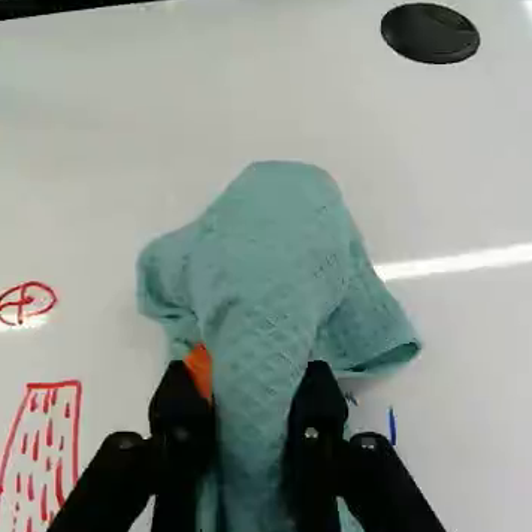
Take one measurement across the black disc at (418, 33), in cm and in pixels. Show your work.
Real span ~ 9.0 cm
Endpoints: (381, 33), (478, 33)
Apparent span = 478 - 381 = 97 px
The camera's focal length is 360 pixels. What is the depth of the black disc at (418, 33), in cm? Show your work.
Distance = focal length * real span / apparent span = 360 * 9.0 / 97 = 33.4 cm
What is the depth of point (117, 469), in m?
0.11
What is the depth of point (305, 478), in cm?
10.9
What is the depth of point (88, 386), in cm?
20.3
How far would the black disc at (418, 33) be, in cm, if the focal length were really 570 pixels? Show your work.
Distance = focal length * real span / apparent span = 570 * 9.0 / 97 = 52.9 cm
